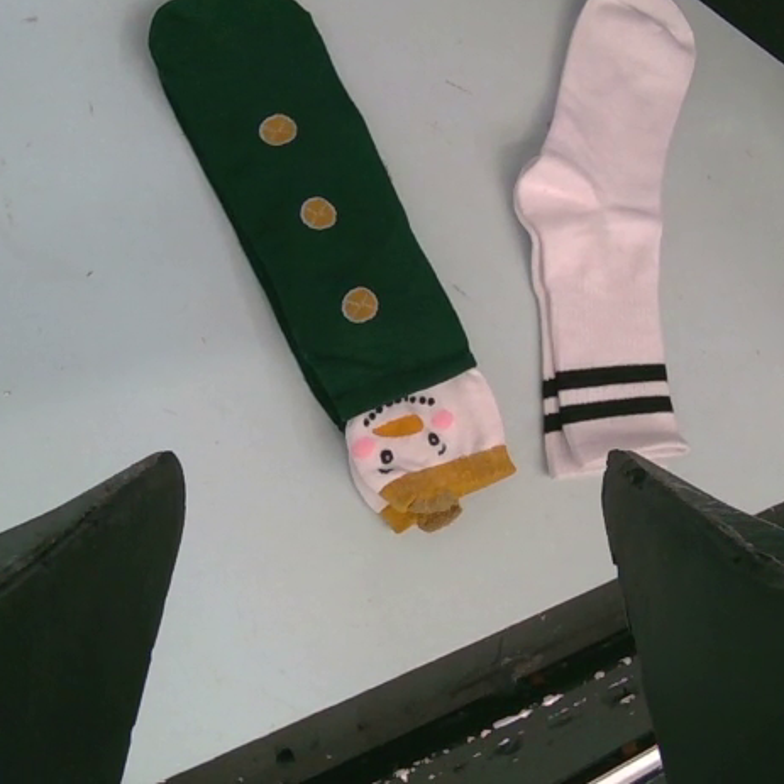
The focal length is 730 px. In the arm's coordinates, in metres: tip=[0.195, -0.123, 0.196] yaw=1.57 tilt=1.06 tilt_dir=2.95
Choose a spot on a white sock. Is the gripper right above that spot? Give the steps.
White sock: pixel (588, 187)
Going straight down, the gripper lands at: (256, 480)
Offset right in the picture ≈ 0.173 m
Offset up in the picture ≈ 0.159 m
Picture right, in the arm's axes = (cos(yaw), sin(yaw)) = (cos(1.57), sin(1.57)) = (0.001, 1.000)
Picture up, in the arm's axes = (-sin(yaw), cos(yaw)) = (-1.000, 0.001)
Move = offset right * picture right + offset up * picture up = 0.173 * (0.001, 1.000) + 0.159 * (-1.000, 0.001) = (-0.159, 0.173) m
Target = tip + move = (0.195, -0.123) + (-0.159, 0.173) = (0.036, 0.050) m
Length of the move = sqrt((-0.159)^2 + 0.173^2) = 0.235 m
Lined up (within 0.02 m)? 0.235 >= 0.02, so no
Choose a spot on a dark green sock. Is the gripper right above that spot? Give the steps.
Dark green sock: pixel (263, 107)
Going straight down, the gripper lands at: (256, 480)
Offset right in the picture ≈ -0.004 m
Offset up in the picture ≈ 0.174 m
Picture right, in the arm's axes = (cos(yaw), sin(yaw)) = (cos(1.57), sin(1.57)) = (0.001, 1.000)
Picture up, in the arm's axes = (-sin(yaw), cos(yaw)) = (-1.000, 0.001)
Move = offset right * picture right + offset up * picture up = -0.004 * (0.001, 1.000) + 0.174 * (-1.000, 0.001) = (-0.174, -0.004) m
Target = tip + move = (0.195, -0.123) + (-0.174, -0.004) = (0.021, -0.127) m
Length of the move = sqrt((-0.174)^2 + (-0.004)^2) = 0.174 m
Lined up (within 0.02 m)? 0.174 >= 0.02, so no
